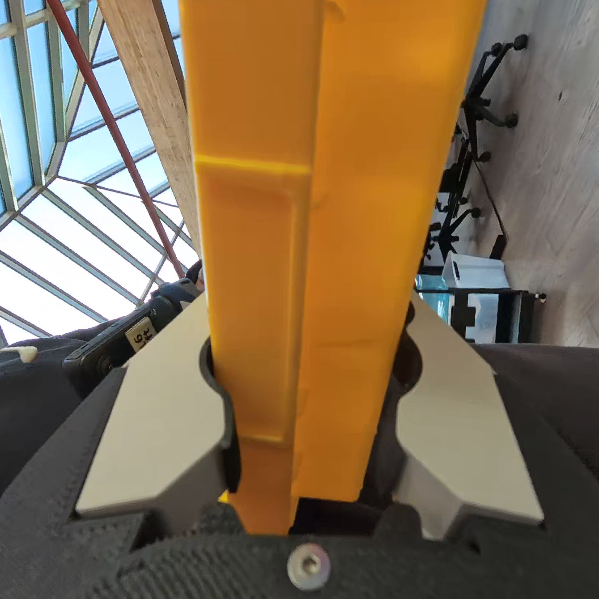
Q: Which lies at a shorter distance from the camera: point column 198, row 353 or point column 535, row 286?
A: Point column 198, row 353.
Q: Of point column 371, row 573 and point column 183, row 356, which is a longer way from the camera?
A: Point column 183, row 356.
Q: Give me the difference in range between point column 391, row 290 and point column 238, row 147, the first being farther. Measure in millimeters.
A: 24 mm.
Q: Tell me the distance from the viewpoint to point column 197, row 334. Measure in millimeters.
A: 102 mm.
